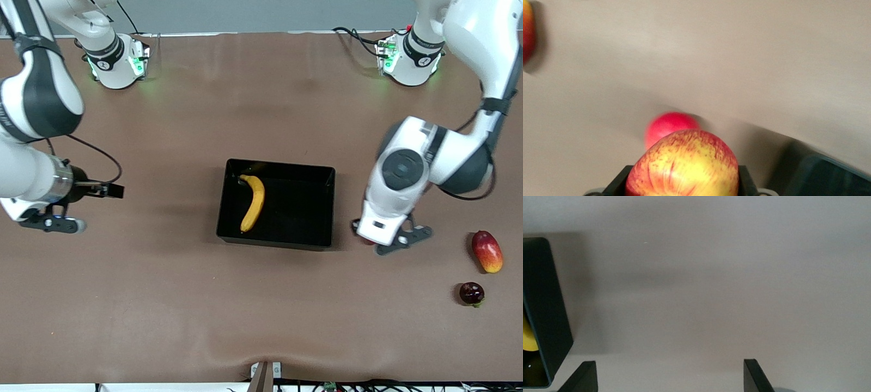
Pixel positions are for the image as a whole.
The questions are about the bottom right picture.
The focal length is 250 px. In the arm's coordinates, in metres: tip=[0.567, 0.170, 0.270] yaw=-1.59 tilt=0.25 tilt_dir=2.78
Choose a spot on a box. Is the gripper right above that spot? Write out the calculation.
Box: at (540, 305)
Spot straight below the gripper: (692, 254)
Offset right in the image ≈ -0.234 m
Offset up in the image ≈ -0.064 m
Image right, in the arm's axes = (cos(yaw), sin(yaw)) = (cos(-1.59), sin(-1.59)) = (-0.019, -1.000)
Image up, in the arm's axes = (-sin(yaw), cos(yaw)) = (1.000, -0.019)
Move = offset right · image right + offset up · image up = -0.234 · (-0.019, -1.000) + (-0.064) · (1.000, -0.019) = (-0.060, 0.235) m
Target = tip + move = (0.567, 0.170) + (-0.060, 0.235) = (0.507, 0.405) m
Length of the move = √((-0.060)² + 0.235²) = 0.243 m
Lined up (within 0.02 m)? 0.243 ≥ 0.02, so no
